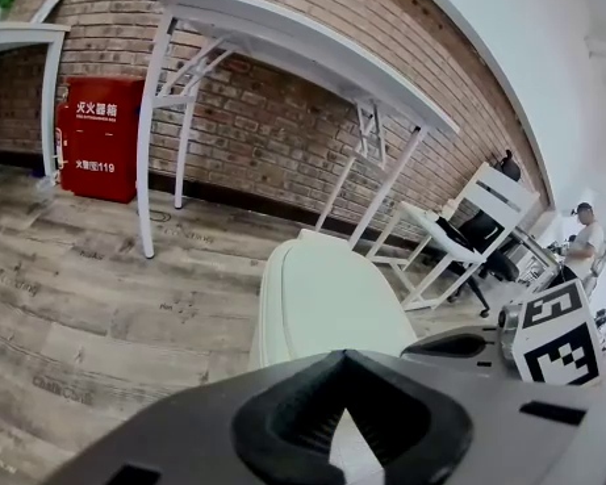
I'd like to know which is nearer the camera: the surface at (x=413, y=270) or the brick wall at (x=272, y=107).
The brick wall at (x=272, y=107).
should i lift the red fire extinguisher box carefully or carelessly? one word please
carefully
Estimate the camera's range to the surface at (x=387, y=151).
About 99.2 centimetres.
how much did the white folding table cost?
can't tell from the photo
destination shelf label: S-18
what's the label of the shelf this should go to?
S-18
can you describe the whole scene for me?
it's an indoor room with a wood-look floor and a brick wall, with white tables and a red fire extinguisher box along it. there's a white chair with something dark on it to the right, and a person in the background at the far right. a pale, rounded white object sits in the middle, just past the dark gripper at the bottom.
